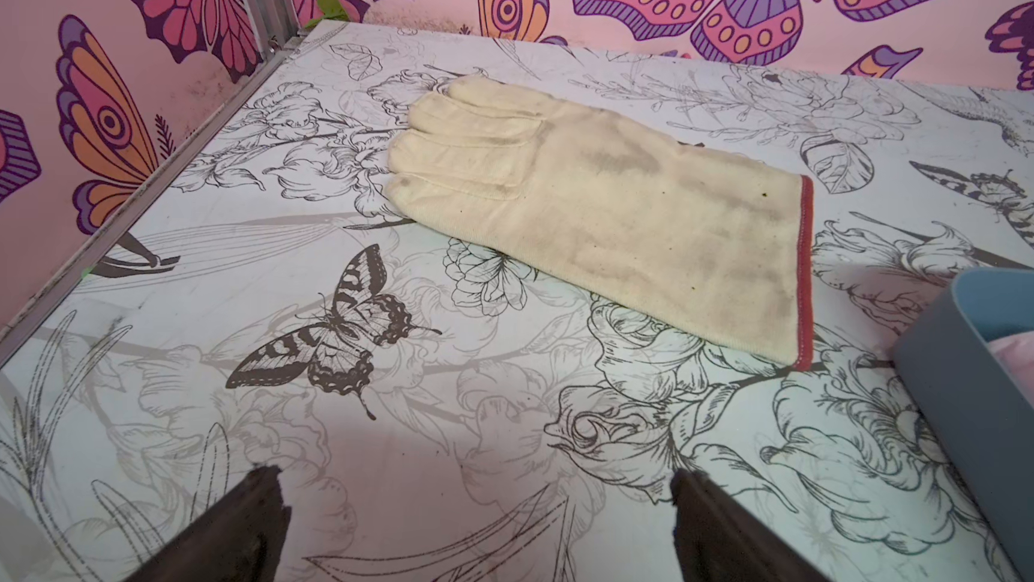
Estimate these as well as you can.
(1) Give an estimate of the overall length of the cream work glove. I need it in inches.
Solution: approximately 9.4 inches
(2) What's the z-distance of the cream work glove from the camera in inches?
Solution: approximately 8.8 inches
